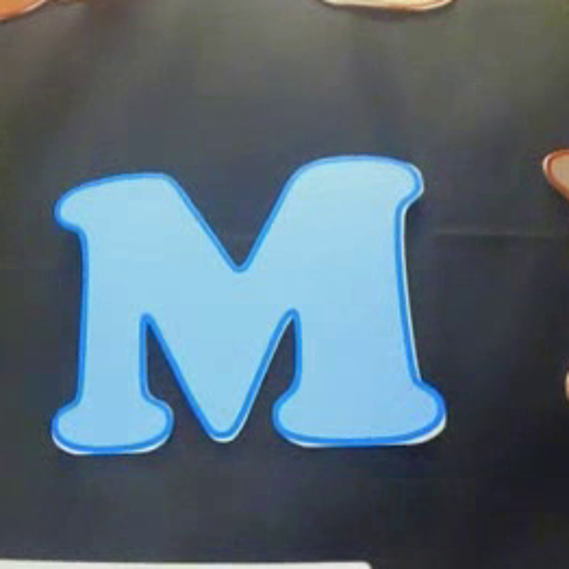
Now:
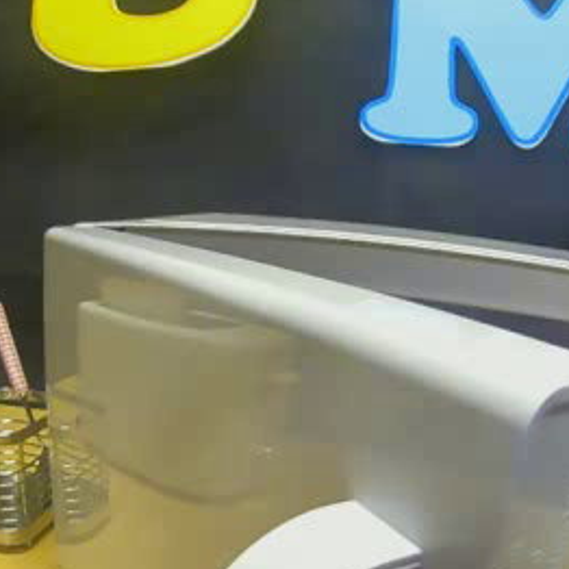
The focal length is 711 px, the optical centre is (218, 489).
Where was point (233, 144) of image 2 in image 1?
out of view
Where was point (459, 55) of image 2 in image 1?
[150, 336]
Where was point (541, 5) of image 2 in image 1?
[238, 254]
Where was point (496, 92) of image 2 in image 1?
[189, 377]
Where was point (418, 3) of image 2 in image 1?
[107, 277]
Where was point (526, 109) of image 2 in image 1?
[222, 393]
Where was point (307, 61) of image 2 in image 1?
out of view
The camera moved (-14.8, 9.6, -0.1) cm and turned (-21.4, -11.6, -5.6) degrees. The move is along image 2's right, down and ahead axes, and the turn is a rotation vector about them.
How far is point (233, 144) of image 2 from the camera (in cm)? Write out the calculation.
In image 1: out of view, so can't triangulate
Depth by eye: about 64.5 cm
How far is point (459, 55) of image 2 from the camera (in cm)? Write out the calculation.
In image 1: (150, 336)
Lens distortion: too large to triangulate
Depth by eye: about 52.9 cm
